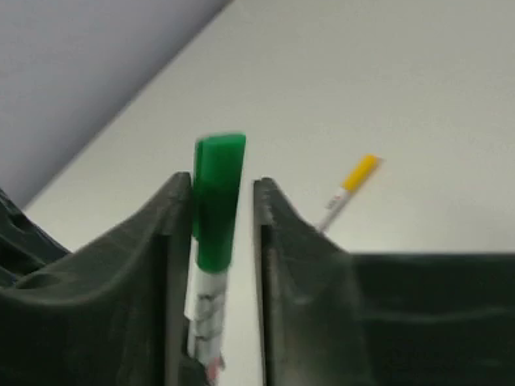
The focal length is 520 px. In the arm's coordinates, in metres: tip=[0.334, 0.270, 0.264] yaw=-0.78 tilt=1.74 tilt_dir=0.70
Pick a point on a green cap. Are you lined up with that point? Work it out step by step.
Green cap: at (218, 153)
Going straight down, the gripper lands at: (234, 181)
Offset right in the picture ≈ 0.002 m
Offset up in the picture ≈ -0.002 m
Picture right, in the arm's axes = (cos(yaw), sin(yaw)) = (cos(-0.78), sin(-0.78)) = (0.711, -0.703)
Picture up, in the arm's axes = (-sin(yaw), cos(yaw)) = (0.703, 0.711)
Move = offset right · picture right + offset up · picture up = 0.002 · (0.711, -0.703) + (-0.002) · (0.703, 0.711) = (0.000, -0.003) m
Target = tip + move = (0.334, 0.270) + (0.000, -0.003) = (0.334, 0.267) m
Length of the move = √(0.000² + (-0.003)²) = 0.003 m
Lined up (within 0.02 m)? 0.003 < 0.02, so yes
